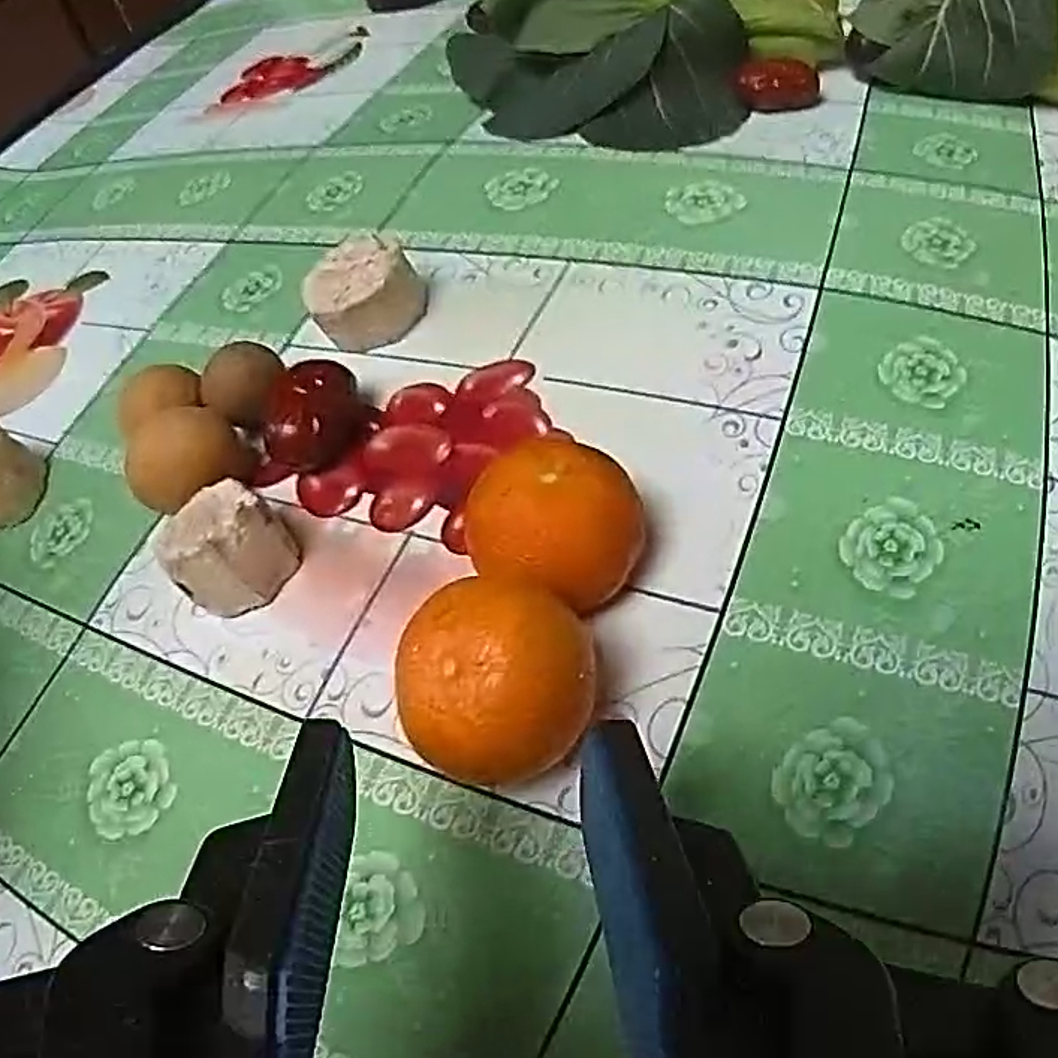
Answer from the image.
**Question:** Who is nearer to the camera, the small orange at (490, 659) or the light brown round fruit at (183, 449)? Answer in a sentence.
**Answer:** In the depth comparison of the small orange at (490, 659) and the light brown round fruit at (183, 449), the closer one is the small orange.

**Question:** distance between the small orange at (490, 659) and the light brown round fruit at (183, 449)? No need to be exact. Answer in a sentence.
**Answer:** As the crow flies, the small orange at (490, 659) to the light brown round fruit at (183, 449) is 10 cm.

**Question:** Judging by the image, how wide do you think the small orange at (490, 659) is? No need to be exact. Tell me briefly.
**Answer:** The small orange at (490, 659) has a width of 3 cm.

